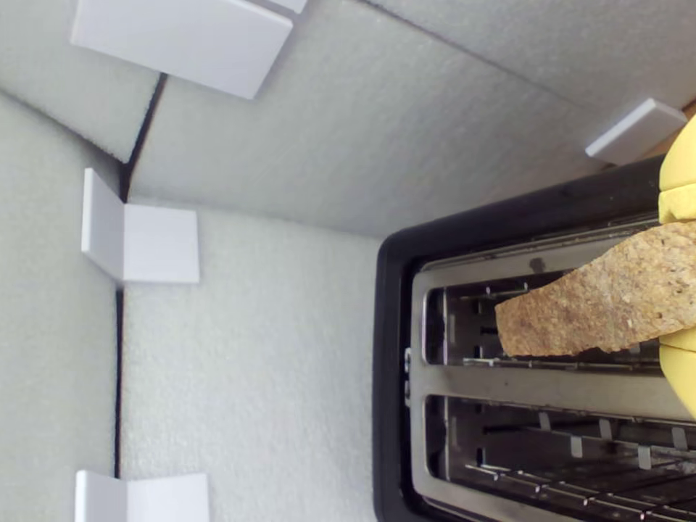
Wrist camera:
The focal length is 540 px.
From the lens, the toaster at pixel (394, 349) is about 42.1 centimetres away.
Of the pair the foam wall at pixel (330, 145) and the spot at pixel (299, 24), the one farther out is the foam wall at pixel (330, 145).
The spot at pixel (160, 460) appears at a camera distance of 41.1 centimetres.
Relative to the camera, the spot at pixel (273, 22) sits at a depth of 34.9 centimetres.
